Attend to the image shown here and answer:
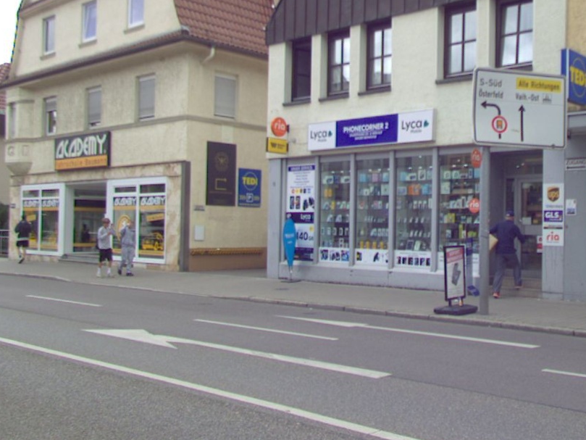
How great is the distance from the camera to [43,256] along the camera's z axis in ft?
97.2

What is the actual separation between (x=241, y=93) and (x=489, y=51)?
36.2 feet

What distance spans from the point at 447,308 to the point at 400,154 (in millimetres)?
5649

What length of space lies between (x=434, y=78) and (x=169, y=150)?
10.3 metres

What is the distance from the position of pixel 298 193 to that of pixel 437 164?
3899mm

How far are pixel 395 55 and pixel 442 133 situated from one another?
2.33 meters

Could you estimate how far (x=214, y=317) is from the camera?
40.5ft

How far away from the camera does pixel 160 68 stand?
941 inches

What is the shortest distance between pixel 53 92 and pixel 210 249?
35.0 ft

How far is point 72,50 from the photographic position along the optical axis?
28.3 m

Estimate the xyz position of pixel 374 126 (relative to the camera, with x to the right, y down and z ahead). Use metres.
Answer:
(1.96, -2.16, 16.99)

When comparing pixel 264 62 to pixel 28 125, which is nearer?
pixel 264 62

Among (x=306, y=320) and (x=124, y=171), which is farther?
(x=124, y=171)

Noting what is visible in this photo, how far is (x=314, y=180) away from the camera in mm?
18917

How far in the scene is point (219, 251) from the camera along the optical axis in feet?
77.4

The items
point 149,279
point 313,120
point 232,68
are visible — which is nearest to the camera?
point 313,120

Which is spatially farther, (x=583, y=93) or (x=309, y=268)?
(x=309, y=268)

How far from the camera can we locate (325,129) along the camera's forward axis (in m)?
18.2

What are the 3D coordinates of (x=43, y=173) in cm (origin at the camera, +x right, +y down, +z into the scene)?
(-979, -179, 2969)

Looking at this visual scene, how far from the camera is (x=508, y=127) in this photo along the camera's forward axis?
461 inches

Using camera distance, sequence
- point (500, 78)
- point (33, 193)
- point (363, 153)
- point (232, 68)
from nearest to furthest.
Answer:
point (500, 78) → point (363, 153) → point (232, 68) → point (33, 193)

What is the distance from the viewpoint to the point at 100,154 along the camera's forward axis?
86.1 ft

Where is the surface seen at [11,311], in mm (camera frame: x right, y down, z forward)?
(-4761, 1514, 12943)
